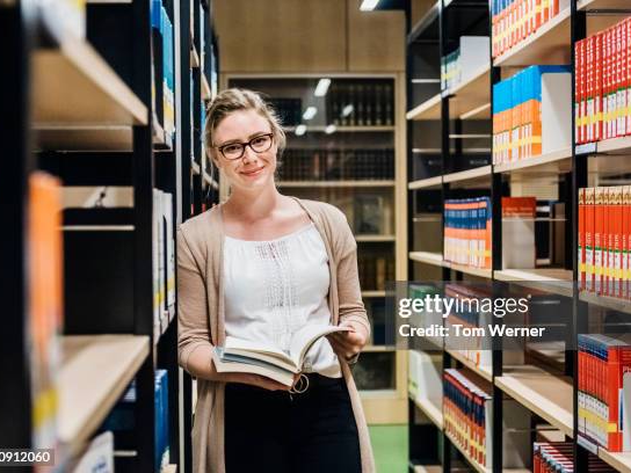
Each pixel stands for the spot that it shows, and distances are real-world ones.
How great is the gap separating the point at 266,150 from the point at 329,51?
3773 millimetres

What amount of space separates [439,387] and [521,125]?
2.02m

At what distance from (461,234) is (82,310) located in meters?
2.57

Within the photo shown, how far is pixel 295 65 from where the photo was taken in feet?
18.7

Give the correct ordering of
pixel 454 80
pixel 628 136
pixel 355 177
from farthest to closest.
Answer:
pixel 355 177 > pixel 454 80 > pixel 628 136

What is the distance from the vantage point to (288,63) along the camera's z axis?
5.69 meters

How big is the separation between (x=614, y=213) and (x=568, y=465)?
35.6 inches

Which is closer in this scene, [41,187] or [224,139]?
[41,187]

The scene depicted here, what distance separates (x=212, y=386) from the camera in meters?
2.02

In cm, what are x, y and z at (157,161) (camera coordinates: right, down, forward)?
(-44, -21, 219)

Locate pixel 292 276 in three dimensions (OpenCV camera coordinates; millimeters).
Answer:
(-60, 106, 2090)

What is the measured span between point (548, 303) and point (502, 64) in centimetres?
101

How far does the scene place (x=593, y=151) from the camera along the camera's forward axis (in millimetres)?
2188

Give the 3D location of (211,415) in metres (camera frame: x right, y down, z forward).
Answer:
(-0.27, 0.46, 2.03)

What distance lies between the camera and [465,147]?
186 inches

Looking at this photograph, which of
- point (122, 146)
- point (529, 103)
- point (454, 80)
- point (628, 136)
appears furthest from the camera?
point (454, 80)

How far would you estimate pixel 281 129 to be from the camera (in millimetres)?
2249

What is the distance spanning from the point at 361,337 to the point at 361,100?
12.8ft

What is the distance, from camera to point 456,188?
453cm

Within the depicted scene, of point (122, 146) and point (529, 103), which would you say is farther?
point (529, 103)

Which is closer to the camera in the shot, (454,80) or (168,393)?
(168,393)

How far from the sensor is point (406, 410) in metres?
5.65

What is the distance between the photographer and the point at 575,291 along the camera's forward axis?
235 cm
